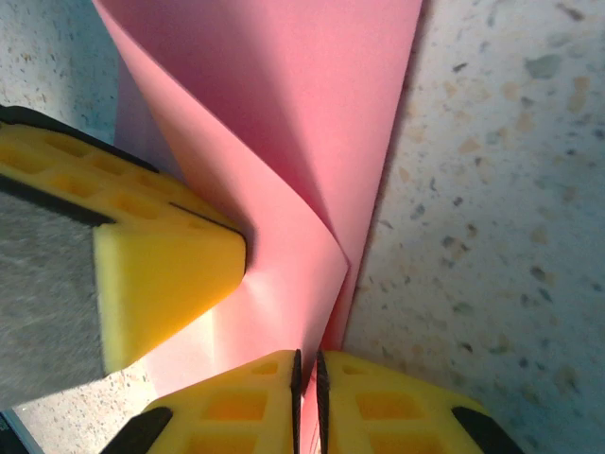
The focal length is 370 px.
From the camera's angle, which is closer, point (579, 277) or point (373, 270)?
point (579, 277)

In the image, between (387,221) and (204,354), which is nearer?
(387,221)

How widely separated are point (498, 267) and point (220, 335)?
0.277ft

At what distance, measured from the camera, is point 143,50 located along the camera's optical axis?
0.107 meters

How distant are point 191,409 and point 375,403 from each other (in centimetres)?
3.4

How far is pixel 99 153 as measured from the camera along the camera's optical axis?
3.94 inches

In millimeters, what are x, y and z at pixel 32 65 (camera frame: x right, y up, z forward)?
(-115, 70, 155)

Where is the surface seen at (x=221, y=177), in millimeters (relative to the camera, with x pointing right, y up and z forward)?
(-22, 14, 99)

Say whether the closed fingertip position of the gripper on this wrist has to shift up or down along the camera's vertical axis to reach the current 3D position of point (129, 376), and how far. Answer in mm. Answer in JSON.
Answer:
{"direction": "down", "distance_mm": 34}

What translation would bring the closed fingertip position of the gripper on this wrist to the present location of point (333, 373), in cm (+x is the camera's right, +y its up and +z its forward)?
(0.5, 0.5, -1.7)

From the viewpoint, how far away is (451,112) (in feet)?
0.211

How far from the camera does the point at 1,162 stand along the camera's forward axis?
0.073 m

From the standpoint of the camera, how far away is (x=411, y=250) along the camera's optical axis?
0.075 m

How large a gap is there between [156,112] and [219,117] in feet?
0.094

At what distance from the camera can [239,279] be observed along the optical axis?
0.329 feet

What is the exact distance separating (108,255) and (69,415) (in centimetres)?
24.9

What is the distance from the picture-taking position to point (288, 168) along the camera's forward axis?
86 millimetres

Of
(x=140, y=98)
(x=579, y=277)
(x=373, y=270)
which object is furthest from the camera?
(x=140, y=98)

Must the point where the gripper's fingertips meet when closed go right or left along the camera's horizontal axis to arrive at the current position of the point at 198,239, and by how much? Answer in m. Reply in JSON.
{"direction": "left", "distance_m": 0.025}

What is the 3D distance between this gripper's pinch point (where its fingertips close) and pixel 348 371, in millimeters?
17

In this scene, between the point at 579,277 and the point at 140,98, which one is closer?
the point at 579,277

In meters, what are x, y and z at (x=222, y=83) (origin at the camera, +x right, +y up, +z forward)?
(-0.020, 0.037, 0.093)

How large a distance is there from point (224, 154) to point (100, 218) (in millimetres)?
37

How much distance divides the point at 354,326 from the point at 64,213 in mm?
65

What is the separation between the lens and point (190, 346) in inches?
5.14

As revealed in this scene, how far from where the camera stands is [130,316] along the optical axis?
0.075 metres

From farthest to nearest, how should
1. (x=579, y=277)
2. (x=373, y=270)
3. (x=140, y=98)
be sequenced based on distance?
1. (x=140, y=98)
2. (x=373, y=270)
3. (x=579, y=277)
